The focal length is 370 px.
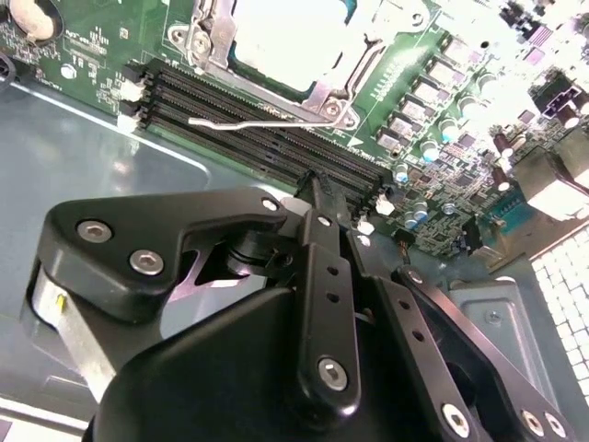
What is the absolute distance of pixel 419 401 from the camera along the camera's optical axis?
2.69 inches

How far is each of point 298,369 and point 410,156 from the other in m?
0.166

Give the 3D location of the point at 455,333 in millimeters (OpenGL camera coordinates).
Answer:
(46, -33, -104)

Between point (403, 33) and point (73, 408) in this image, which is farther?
point (403, 33)

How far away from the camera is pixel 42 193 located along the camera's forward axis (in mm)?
168

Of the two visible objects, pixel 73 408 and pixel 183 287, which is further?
pixel 73 408

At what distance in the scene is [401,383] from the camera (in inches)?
2.94

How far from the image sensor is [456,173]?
0.678ft

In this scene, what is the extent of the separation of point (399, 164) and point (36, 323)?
0.598ft

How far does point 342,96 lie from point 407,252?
4.71 inches

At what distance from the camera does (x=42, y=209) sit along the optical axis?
0.164 metres

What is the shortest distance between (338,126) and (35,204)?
15.0 cm

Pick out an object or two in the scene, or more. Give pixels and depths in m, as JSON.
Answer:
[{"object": "thin socket lever", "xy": [248, 124], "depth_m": 0.199}, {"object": "cpu", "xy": [286, 38], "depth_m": 0.161}]

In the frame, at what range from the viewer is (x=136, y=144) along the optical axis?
0.690 ft

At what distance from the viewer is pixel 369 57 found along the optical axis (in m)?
0.165

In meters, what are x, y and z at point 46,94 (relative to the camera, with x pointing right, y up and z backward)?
(-0.140, 0.070, -0.204)

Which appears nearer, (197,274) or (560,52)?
(197,274)

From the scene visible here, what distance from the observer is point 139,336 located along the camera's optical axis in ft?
0.232
